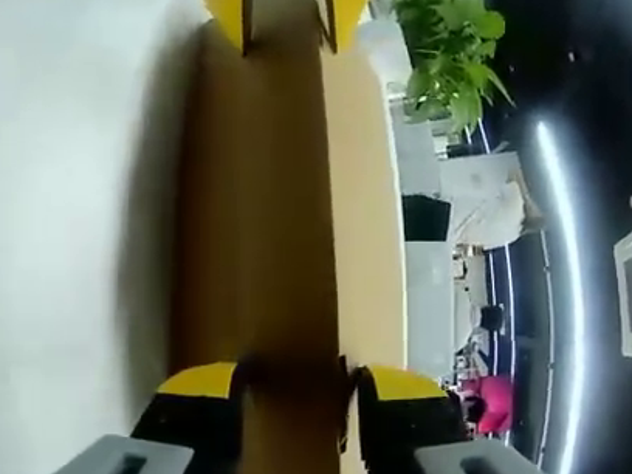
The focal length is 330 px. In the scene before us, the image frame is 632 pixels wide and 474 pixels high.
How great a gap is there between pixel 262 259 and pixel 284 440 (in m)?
0.073

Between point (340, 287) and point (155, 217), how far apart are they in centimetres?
11.4

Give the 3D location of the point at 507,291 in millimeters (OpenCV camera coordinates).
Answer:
(3111, 906, 4607)

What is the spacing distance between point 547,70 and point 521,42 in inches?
26.89

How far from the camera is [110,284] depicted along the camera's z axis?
13.6cm

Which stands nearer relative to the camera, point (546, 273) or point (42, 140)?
point (42, 140)

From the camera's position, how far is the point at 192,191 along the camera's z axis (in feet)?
0.505

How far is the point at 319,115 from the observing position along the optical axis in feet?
0.425

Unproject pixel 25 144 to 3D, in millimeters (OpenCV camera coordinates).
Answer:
(-124, -39, 95)

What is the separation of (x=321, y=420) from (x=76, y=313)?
11.5cm

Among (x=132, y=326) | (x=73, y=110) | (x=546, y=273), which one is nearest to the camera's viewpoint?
(x=73, y=110)

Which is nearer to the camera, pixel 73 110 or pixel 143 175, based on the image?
pixel 73 110

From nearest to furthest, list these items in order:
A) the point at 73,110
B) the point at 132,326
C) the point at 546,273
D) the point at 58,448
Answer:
1. the point at 58,448
2. the point at 73,110
3. the point at 132,326
4. the point at 546,273

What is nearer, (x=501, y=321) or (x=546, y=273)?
(x=501, y=321)

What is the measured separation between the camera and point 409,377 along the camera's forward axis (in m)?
0.095

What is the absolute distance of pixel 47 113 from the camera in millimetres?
104

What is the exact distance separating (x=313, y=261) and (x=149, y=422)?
77 mm

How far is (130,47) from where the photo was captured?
0.484 feet

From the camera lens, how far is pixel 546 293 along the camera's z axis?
157.08 inches

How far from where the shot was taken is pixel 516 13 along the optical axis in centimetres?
297.4

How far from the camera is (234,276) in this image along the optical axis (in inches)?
5.08

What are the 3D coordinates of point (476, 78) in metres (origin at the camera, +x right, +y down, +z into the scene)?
(0.323, -0.305, 0.534)

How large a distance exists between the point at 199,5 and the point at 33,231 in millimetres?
216
